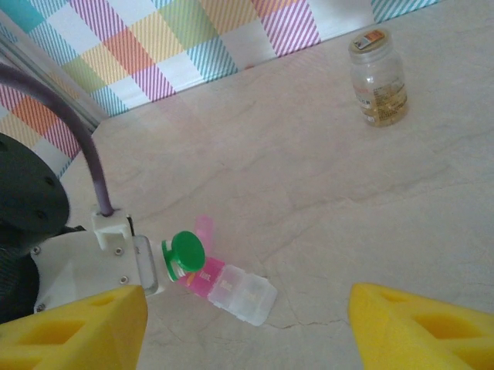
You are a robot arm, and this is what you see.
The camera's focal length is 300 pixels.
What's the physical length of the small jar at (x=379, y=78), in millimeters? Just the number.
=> 102
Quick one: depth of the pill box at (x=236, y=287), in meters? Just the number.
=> 0.285
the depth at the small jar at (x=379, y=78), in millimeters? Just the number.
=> 304
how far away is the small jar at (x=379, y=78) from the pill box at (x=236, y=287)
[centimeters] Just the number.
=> 25.1
